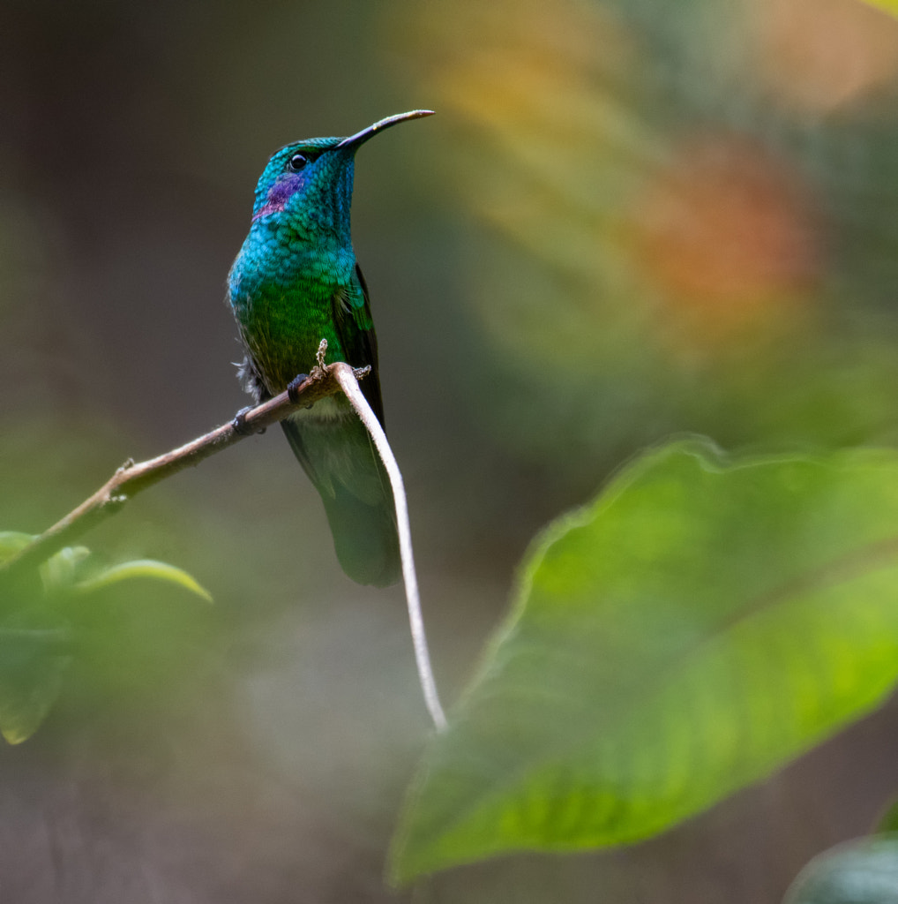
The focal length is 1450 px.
Work out how far the hummingbird @ [310, 309] is from the camera's viewpoint. Tell me briefly.
Answer:
It's about 11.5 inches away.
What's the camera's distance to the point at [46, 687]? Tell me briefly.
Answer:
That's 7.2 inches.
Need depth of the point at [877, 378] from the camera. Tell me briefly.
Answer:
It's about 9.4 inches away.
Find the depth of the point at [628, 16]. Tell me briefly.
Answer:
The point at [628, 16] sits about 12.6 inches away.
So how far is the hummingbird @ [310, 309] from the point at [877, 378]? Tell me briefly.
Answer:
approx 4.5 inches
How far apart are the point at [628, 16] and the point at [655, 219] in real space, point to point? Tell me briefly.
Answer:
I get 1.8 inches.
